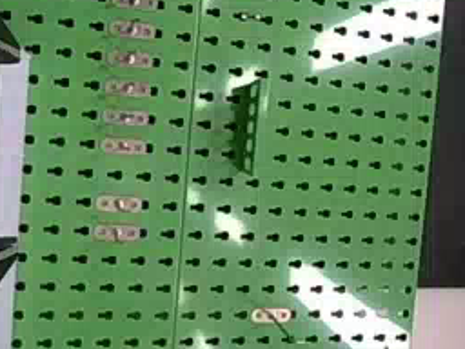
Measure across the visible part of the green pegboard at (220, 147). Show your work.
Physical size ≈ 85.1 cm
Opposite edges: (26, 147), (429, 147)
Apparent size = 429 - 26 = 403 px
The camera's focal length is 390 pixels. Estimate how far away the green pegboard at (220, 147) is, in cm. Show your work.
Distance = focal length * physical size / apparent size = 390 * 85.1 / 403 = 82.4 cm
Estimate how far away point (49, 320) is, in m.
0.75
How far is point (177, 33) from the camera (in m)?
0.77
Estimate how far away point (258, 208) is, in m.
0.81
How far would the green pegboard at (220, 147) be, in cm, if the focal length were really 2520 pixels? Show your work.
Distance = focal length * physical size / apparent size = 2520 * 85.1 / 403 = 532.1 cm
